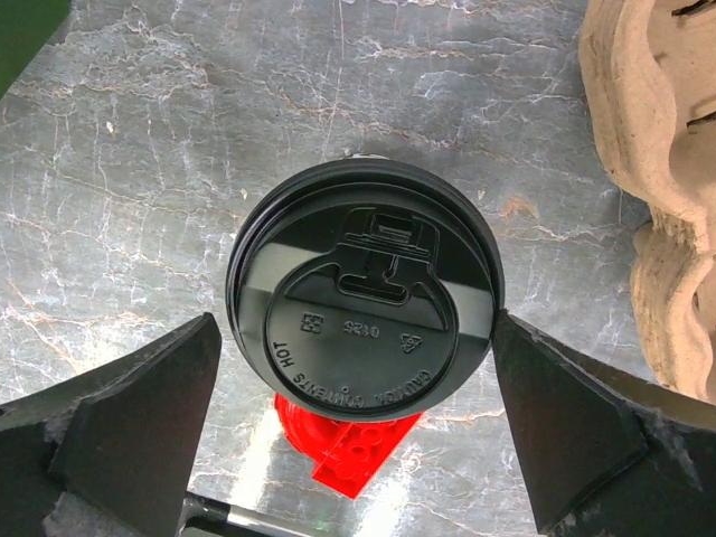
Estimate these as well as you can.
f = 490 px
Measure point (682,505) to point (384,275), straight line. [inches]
3.6
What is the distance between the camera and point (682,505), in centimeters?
6.3
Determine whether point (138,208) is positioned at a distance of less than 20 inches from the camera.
Yes
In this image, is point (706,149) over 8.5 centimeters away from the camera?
Yes
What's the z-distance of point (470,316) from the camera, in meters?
0.144
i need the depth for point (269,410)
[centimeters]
30.7
